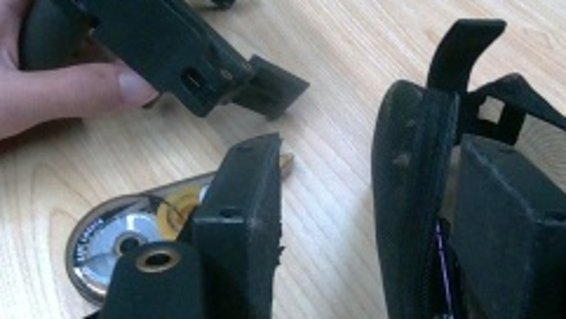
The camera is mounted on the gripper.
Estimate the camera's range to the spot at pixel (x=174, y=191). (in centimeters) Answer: 22.0 cm
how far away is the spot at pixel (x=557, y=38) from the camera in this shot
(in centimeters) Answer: 30.1 cm
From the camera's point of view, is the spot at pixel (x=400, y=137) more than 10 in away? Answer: no
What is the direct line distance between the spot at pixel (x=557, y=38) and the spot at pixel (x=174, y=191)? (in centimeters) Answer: 24.5 cm
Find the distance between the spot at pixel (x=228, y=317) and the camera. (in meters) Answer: 0.078 m
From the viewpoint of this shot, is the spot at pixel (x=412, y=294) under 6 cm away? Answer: no
